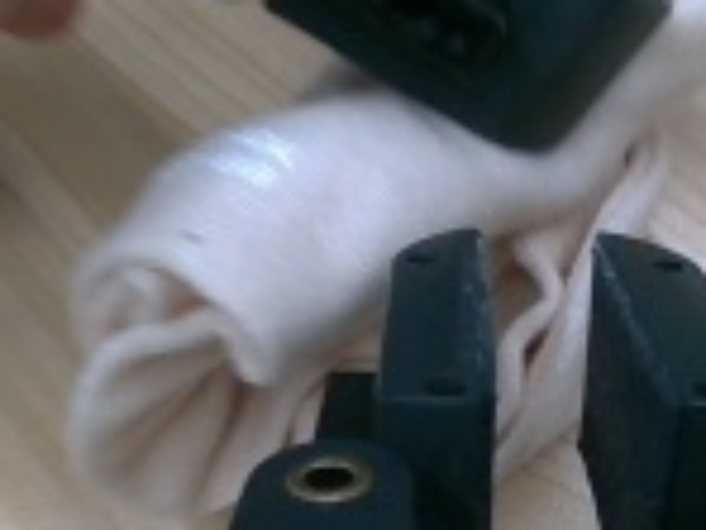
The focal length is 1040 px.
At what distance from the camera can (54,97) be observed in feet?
0.589

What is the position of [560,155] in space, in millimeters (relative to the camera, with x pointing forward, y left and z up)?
(123, -25, 13)

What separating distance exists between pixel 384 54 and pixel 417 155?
1.1cm

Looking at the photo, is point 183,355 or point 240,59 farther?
point 240,59

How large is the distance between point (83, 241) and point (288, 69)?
0.044 m

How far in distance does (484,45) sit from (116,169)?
79 mm

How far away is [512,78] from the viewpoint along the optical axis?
11.1 centimetres

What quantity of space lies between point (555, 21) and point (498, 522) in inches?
2.46

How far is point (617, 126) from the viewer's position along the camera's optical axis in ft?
0.417

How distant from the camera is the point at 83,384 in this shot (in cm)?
10.6

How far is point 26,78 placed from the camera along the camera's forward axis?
7.21 inches

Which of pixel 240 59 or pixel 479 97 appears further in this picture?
pixel 240 59

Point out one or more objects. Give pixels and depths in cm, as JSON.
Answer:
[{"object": "cream sock", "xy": [326, 274], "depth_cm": 10.1}]

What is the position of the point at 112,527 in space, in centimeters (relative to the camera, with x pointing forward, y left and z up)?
(13.7, 3.1, -3.4)

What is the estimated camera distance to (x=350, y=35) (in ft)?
0.370

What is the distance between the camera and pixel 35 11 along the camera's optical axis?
5.27 inches

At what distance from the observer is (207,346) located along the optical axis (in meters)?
0.104
